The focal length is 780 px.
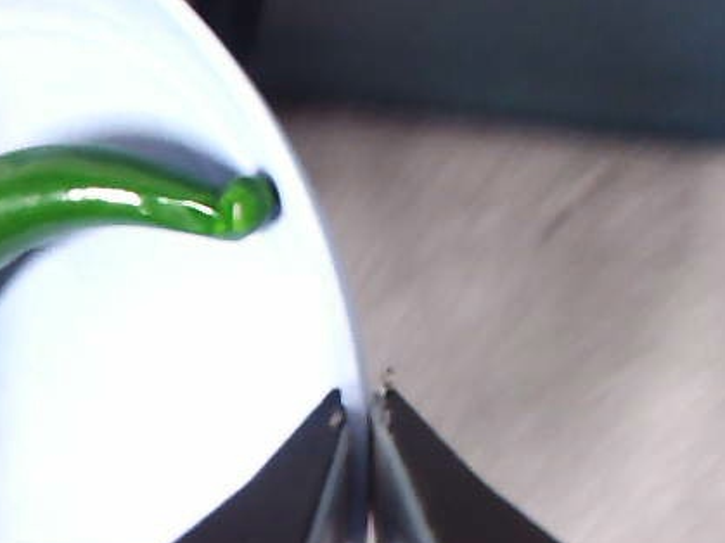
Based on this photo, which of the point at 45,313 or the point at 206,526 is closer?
the point at 206,526

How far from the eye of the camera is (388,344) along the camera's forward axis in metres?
0.26

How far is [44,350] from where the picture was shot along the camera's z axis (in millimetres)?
186

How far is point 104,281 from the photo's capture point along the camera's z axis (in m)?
0.18

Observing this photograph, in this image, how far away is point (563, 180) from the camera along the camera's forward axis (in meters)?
0.24

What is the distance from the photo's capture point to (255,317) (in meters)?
0.16

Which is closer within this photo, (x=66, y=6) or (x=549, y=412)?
(x=66, y=6)

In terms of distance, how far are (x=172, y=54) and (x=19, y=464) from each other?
0.355 feet

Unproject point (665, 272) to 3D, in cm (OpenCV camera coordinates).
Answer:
(8.6, 0.0, 22.3)

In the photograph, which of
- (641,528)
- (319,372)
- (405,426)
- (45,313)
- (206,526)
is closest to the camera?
(206,526)

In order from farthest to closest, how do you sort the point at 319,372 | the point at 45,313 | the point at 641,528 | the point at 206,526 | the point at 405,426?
the point at 641,528, the point at 45,313, the point at 319,372, the point at 405,426, the point at 206,526

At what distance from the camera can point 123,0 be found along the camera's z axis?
148mm

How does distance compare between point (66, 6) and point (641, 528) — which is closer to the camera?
point (66, 6)

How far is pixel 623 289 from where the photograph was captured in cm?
22.7

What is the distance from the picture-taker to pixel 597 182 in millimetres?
232

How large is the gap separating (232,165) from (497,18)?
0.13 meters

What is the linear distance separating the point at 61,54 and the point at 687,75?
16.6cm

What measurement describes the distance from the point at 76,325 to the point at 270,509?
0.11 m

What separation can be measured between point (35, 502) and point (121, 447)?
0.03 m

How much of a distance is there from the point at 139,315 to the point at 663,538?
0.502 feet

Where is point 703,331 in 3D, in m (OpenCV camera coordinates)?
(0.094, 0.017, 0.217)

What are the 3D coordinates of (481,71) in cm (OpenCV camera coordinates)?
(3.8, -6.3, 24.6)

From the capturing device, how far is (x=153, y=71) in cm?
15.4
